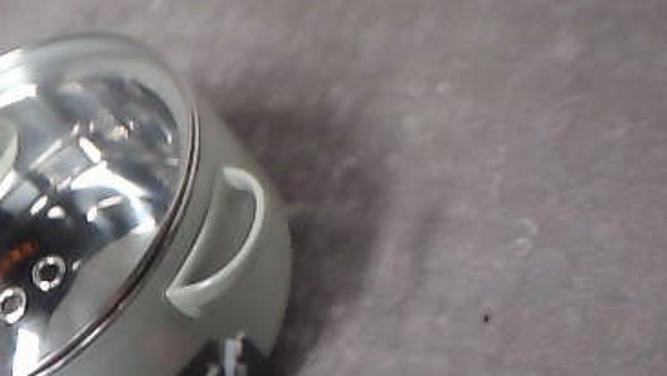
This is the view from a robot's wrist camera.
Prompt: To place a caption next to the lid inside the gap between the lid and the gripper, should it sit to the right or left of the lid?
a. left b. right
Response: b. right

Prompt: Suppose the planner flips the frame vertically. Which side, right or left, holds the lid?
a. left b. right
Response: a. left

